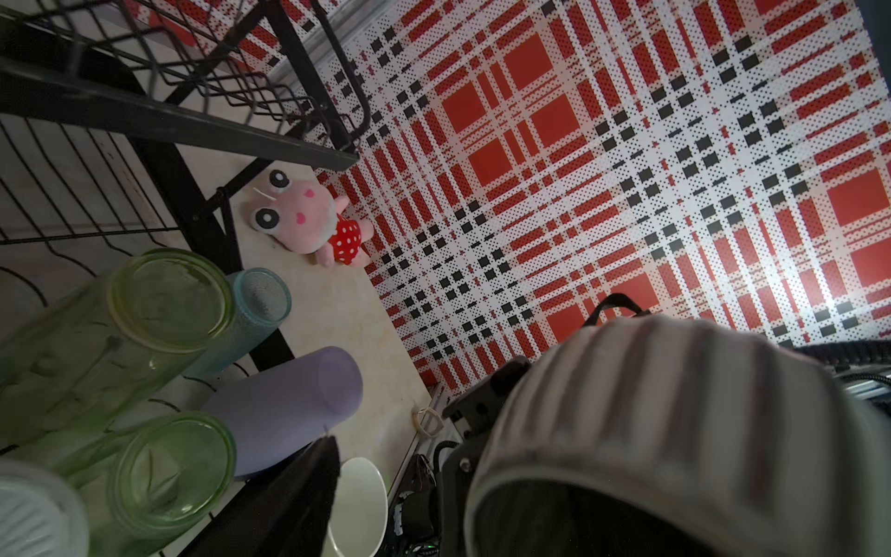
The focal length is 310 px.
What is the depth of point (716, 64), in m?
0.530
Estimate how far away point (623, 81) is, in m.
0.564
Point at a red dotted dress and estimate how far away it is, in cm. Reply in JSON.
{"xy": [345, 240], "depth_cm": 55.9}
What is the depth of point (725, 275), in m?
0.598
